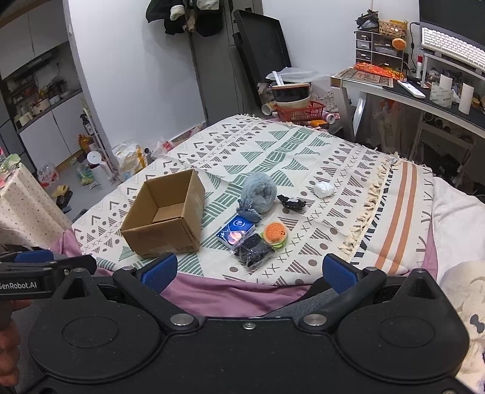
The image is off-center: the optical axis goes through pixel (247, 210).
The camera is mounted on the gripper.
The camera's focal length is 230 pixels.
pos of the fluffy grey-blue plush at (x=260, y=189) relative to cam, x right, y forward, z up, in mm Answer: (24, 481, 21)
